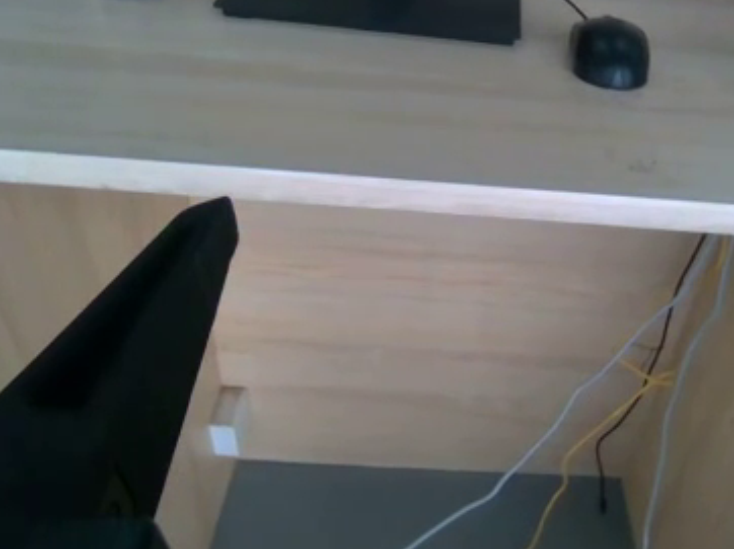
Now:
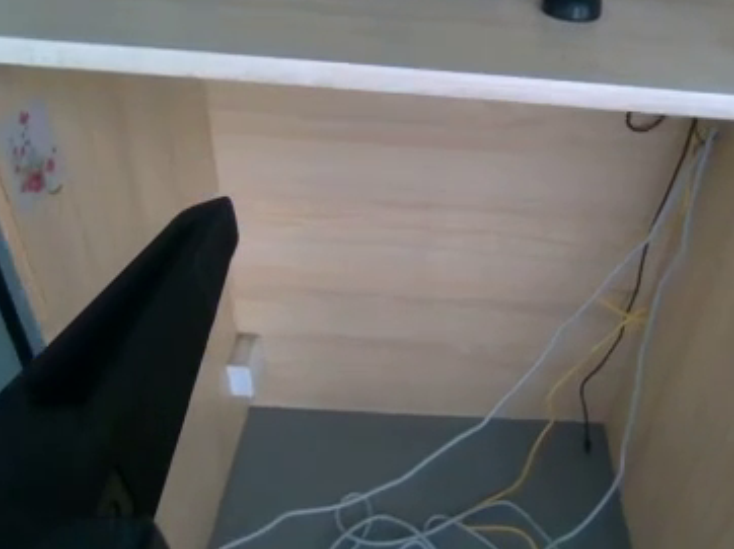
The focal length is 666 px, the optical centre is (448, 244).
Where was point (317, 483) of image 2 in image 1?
[309, 548]
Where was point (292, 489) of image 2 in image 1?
out of view
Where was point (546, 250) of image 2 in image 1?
[563, 303]
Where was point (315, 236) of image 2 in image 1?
[305, 287]
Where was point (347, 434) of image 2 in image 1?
[343, 492]
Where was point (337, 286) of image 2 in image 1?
[331, 339]
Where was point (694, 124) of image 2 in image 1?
out of view
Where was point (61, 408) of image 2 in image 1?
on the gripper
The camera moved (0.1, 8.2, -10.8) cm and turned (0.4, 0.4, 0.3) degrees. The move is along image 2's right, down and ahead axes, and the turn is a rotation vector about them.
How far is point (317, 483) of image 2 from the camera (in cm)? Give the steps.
Match in image 1: (309, 548)
Lens distortion: small
Without the rotation = (309, 548) rotated by (-0.4, -0.4, -0.3) degrees = (305, 555)
Shift in y = 555 - 483 = 72 px
Pixels from centre = 555 - 244 = 311 px
Depth = (focal length * move down - pixels from centre * move ahead) / shift = (666 * 8.2 - 311 * (-10.8)) / 72 = (5461.2 - (-3358.8)) / 72 = 8820 / 72 = 122.5 cm
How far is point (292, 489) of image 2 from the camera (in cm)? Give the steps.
Match in image 1: out of view, so can't triangulate
Depth: about 121.6 cm
